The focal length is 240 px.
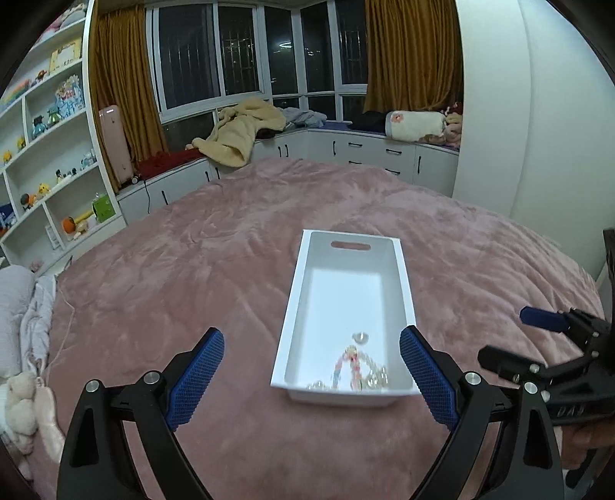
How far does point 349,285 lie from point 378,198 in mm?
403

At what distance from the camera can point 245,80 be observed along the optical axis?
184.2 centimetres

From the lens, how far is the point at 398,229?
24.01 inches

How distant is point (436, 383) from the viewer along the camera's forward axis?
0.073 m

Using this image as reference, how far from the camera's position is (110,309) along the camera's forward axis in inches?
18.71

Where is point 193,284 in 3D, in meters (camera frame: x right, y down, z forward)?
(-0.256, 0.040, 0.472)

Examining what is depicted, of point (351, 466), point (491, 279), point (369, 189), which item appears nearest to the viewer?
point (351, 466)

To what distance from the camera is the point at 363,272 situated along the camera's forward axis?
49.5 centimetres

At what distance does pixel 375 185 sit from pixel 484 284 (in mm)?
510

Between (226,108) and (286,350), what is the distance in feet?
7.708

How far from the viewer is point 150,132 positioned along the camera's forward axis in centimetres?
127.7

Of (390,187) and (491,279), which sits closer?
(491,279)

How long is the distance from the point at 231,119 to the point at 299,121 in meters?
0.644

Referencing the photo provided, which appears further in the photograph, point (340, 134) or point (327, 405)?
point (340, 134)

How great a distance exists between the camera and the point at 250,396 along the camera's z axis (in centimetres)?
31.5

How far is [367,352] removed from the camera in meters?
0.370

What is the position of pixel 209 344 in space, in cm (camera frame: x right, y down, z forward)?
(-4.7, 3.7, 9.8)
